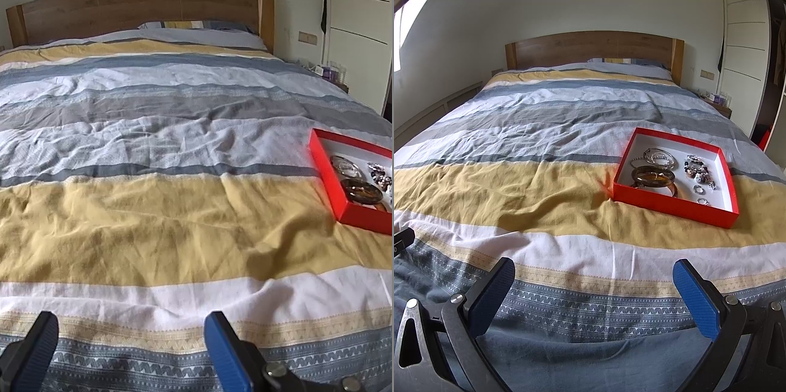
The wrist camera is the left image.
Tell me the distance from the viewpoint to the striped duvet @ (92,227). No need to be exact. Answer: Roughly 0.26m.
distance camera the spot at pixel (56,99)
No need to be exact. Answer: Roughly 0.64m.
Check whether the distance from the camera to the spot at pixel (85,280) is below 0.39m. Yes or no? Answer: Yes.
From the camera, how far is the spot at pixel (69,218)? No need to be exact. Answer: Roughly 0.28m.
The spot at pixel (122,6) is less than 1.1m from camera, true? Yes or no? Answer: No.
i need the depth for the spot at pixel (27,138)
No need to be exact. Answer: Roughly 0.44m.
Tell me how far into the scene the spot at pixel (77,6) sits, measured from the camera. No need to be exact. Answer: Roughly 1.45m.
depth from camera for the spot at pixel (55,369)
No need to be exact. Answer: Roughly 0.14m.
